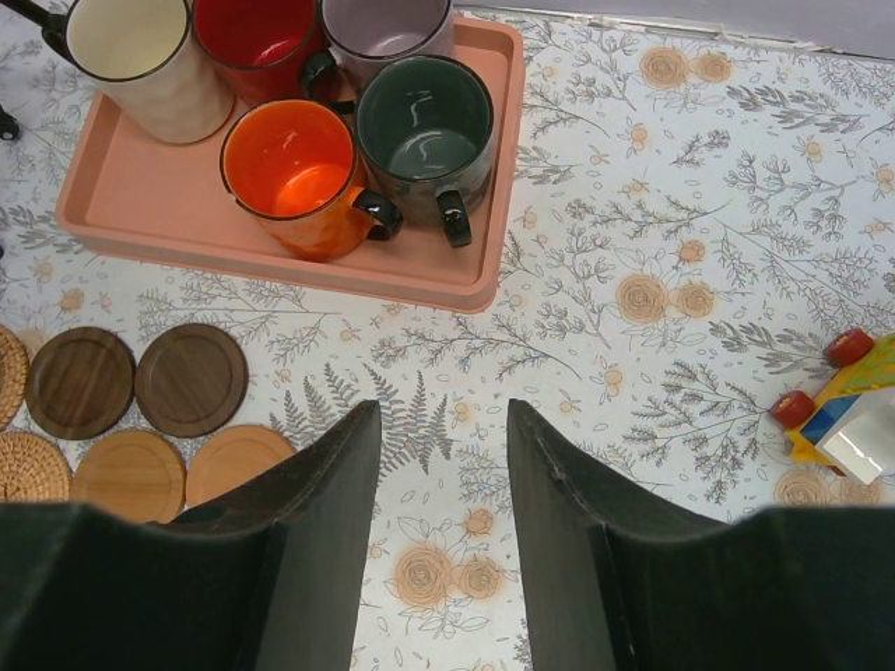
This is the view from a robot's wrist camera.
**Question:** Is the small toy car at pixel (841, 429) in the direction the gripper goes when it moves left in the camera image?
A) yes B) no
**Answer:** B) no

**Question:** In the camera's view, shifting the gripper which way, right or left, would narrow the sideways gap to the small toy car at pixel (841, 429)?
A) left B) right
**Answer:** B) right

